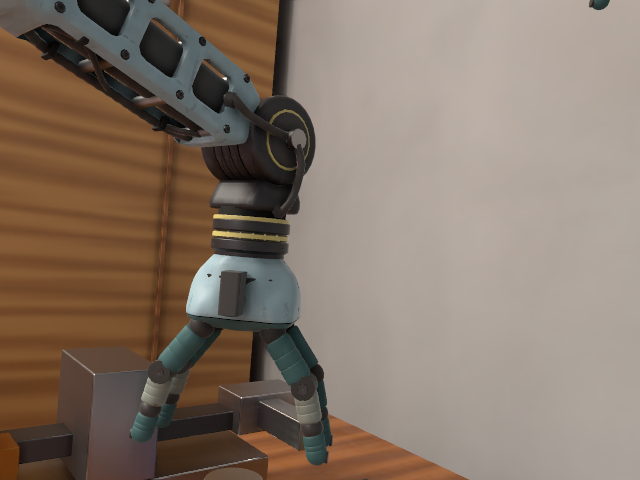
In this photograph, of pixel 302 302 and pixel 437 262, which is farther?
pixel 302 302

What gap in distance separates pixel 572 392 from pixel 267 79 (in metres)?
0.912

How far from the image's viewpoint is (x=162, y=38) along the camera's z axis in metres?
0.363

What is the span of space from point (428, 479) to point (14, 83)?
92.2 centimetres

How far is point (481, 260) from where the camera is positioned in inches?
36.01

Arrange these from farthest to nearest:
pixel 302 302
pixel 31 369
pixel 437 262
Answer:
pixel 302 302 > pixel 31 369 > pixel 437 262

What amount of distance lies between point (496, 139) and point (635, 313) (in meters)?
0.327

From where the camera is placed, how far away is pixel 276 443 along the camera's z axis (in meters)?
0.773

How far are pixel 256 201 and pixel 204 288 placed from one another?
2.97 inches

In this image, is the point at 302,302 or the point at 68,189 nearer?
the point at 68,189

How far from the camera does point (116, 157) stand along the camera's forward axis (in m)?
1.130

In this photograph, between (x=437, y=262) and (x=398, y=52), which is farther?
(x=398, y=52)

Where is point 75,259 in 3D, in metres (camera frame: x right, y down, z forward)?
(-0.459, 0.037, 1.094)

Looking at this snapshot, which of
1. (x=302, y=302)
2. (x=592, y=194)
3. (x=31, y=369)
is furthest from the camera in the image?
(x=302, y=302)

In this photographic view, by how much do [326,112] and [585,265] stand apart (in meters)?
0.655

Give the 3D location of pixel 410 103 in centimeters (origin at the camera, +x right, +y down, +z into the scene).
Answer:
(16.4, -24.7, 105.5)

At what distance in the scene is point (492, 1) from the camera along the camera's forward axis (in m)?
0.926

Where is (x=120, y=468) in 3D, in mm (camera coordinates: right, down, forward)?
(-169, 193, 494)

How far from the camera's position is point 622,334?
0.740 m

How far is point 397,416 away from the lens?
3.400 ft

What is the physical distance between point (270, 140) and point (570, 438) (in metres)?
0.626

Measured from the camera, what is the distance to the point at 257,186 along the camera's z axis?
422 millimetres

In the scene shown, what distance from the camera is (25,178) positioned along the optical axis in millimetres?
1034
